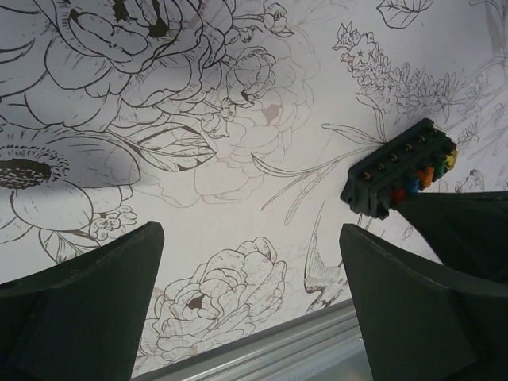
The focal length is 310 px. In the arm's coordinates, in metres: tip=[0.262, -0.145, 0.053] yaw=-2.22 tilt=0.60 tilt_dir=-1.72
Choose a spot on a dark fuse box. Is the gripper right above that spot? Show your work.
Dark fuse box: at (405, 167)
Going straight down, the gripper lands at: (200, 181)
Offset right in the picture ≈ 0.165 m
Offset up in the picture ≈ -0.028 m (measured in the arm's xy plane; from this camera angle, the point appears above the landing spot)
Picture right, in the arm's axes = (cos(yaw), sin(yaw)) = (cos(-2.22), sin(-2.22)) = (-0.605, -0.797)
Picture up, in the arm's axes = (-sin(yaw), cos(yaw)) = (0.797, -0.605)
Move = offset right * picture right + offset up * picture up = 0.165 * (-0.605, -0.797) + (-0.028) * (0.797, -0.605) = (-0.122, -0.115) m
Goal = tip + move = (0.262, -0.145) + (-0.122, -0.115) = (0.140, -0.260) m
Distance to move = sqrt((-0.122)^2 + (-0.115)^2) = 0.168 m
Lined up (within 0.02 m)? 0.168 >= 0.02, so no
